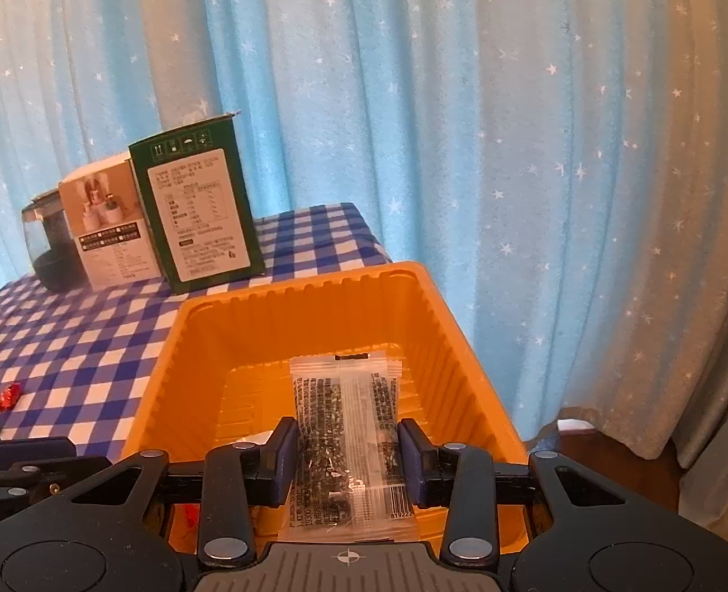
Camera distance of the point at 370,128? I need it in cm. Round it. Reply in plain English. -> The point at 370,128 sits about 71 cm away.
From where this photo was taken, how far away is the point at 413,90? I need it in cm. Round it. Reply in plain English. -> Depth: 69 cm.
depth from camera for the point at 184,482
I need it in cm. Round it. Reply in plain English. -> 8 cm or so.
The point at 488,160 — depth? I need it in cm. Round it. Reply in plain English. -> Somewhere near 71 cm.
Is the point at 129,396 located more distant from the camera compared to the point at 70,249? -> no
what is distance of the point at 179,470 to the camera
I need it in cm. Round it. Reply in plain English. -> The camera is 8 cm from the point at 179,470.
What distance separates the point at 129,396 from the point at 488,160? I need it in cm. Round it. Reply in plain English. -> That's roughly 67 cm.
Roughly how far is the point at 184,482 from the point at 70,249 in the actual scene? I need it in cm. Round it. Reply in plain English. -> They're about 67 cm apart.
